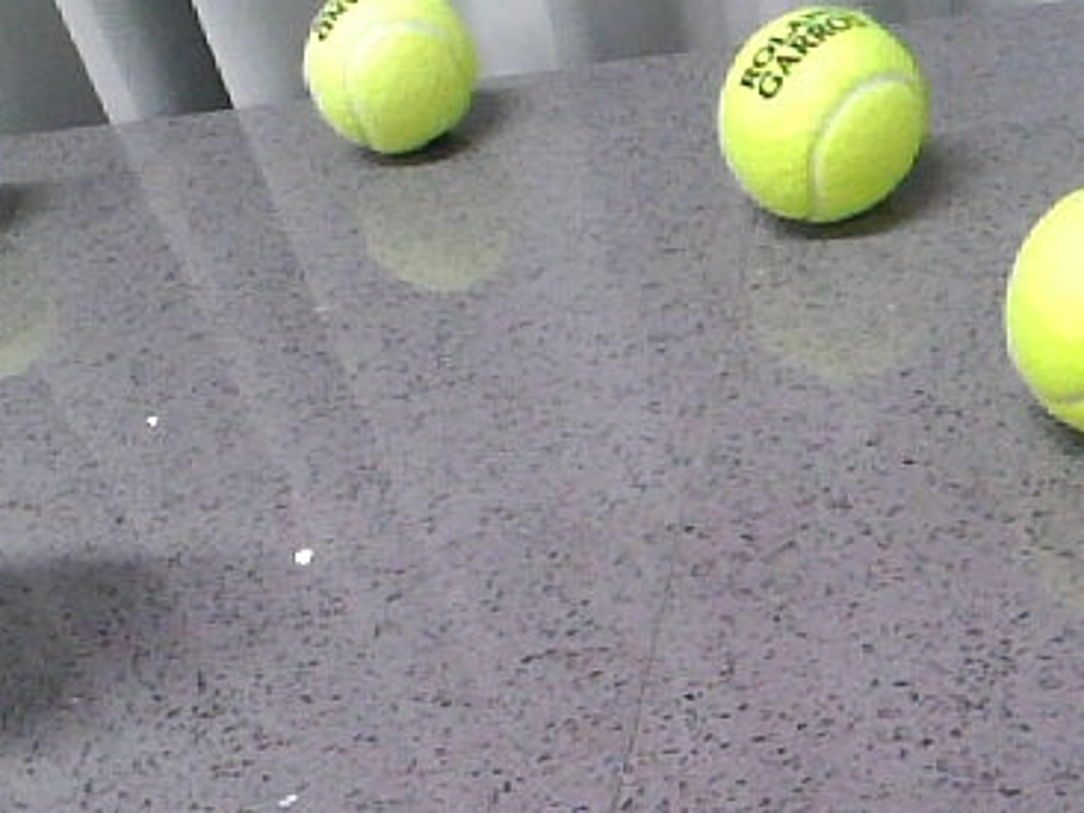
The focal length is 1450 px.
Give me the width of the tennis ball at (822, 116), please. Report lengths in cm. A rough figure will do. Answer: 6
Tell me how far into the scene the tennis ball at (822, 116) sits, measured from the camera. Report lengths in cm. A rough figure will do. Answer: 45
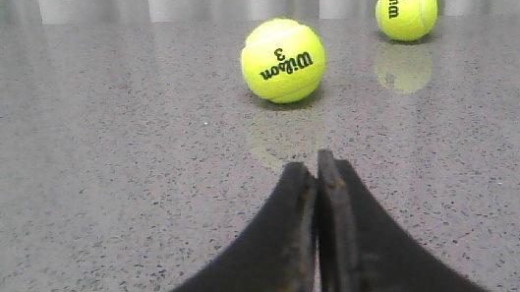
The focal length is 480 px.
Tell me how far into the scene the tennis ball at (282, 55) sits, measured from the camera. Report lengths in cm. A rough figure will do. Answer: 37
